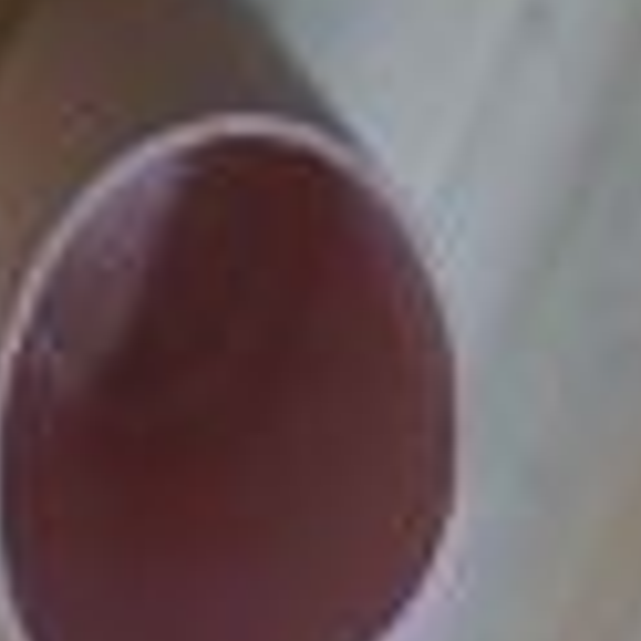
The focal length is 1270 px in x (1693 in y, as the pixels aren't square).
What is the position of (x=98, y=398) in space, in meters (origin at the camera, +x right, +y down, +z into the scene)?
(-0.050, 0.013, 0.283)

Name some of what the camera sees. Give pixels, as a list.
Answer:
- pink cup (211, 439)

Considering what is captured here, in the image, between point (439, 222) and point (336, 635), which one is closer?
point (336, 635)

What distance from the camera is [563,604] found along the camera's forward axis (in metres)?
0.33

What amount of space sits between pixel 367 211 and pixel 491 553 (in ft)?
0.36

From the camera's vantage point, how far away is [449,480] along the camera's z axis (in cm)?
20.9

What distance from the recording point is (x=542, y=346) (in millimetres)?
316

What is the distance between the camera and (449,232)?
303 mm

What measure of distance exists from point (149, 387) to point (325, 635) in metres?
0.08

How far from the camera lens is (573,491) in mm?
324

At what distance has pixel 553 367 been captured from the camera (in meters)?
0.32

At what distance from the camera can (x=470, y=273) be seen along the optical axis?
308mm

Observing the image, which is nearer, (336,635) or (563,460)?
(336,635)

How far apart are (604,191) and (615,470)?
0.05 meters

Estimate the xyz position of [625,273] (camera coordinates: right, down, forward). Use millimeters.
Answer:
(73, -8, 314)

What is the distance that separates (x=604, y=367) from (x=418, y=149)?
0.210ft

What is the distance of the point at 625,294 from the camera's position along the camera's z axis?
0.32 metres
